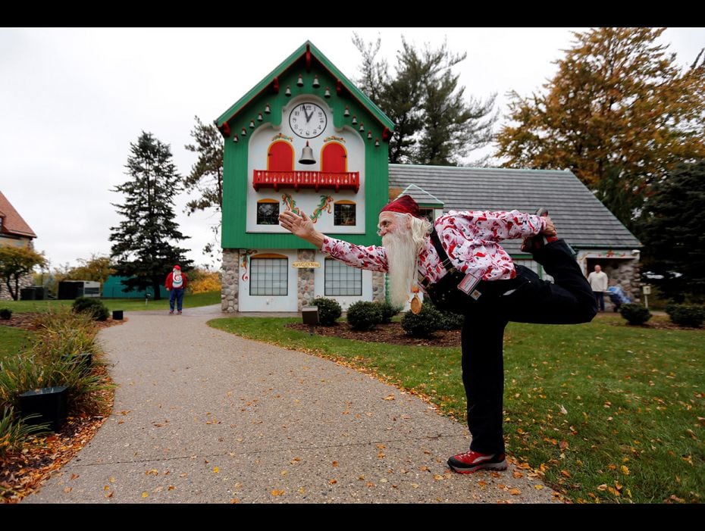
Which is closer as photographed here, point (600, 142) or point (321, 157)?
point (321, 157)

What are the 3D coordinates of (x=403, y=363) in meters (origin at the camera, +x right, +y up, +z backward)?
(0.88, -1.68, -6.36)

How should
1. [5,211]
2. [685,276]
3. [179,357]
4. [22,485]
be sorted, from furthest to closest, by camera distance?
[5,211] > [685,276] > [179,357] > [22,485]

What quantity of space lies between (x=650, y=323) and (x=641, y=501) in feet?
35.8

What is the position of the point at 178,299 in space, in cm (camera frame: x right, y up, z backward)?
(-695, -136, -1478)

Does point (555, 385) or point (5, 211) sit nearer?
point (555, 385)

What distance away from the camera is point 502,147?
26.7 meters

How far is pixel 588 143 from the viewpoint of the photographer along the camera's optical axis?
24.1 m

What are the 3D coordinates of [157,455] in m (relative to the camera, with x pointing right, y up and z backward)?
(-1.64, -1.60, -3.11)

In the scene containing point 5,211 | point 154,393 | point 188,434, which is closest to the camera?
point 188,434

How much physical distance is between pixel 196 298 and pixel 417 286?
25.0 metres

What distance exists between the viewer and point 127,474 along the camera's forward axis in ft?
9.21

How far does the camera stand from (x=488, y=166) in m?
27.9

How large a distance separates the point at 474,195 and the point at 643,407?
583 inches

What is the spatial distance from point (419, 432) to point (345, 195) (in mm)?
13402

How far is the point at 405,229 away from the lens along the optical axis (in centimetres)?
264

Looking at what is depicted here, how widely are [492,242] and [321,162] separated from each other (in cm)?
1425

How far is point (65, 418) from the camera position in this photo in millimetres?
3795

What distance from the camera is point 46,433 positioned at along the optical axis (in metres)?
3.47

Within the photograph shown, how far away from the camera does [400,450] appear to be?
3.15 meters

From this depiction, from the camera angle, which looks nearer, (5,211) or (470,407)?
(470,407)

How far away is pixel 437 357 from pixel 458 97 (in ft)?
84.0

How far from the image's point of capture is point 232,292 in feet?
51.0
